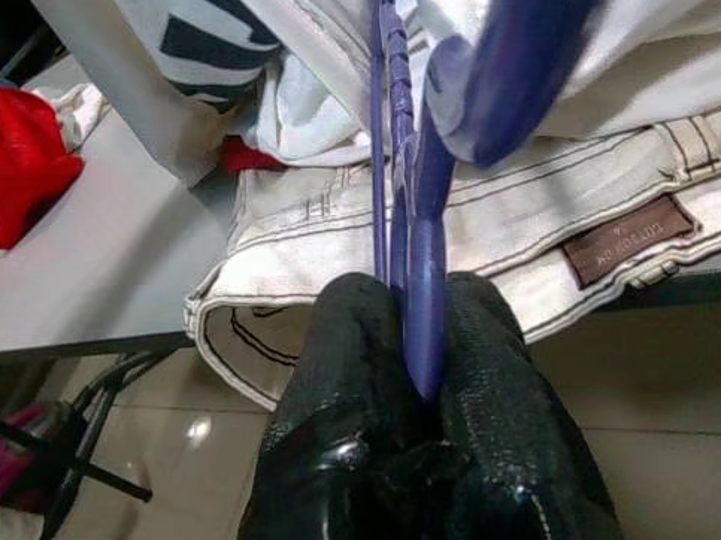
The distance from the camera to point (639, 155) is 187 millimetres.
Depth comparison of point (645, 430) and point (412, 369): the farther is point (645, 430).
Out of point (509, 211) and point (239, 129), closest to the camera is point (509, 211).
From the viewpoint of this photo, point (47, 123) is 656 millimetres away.
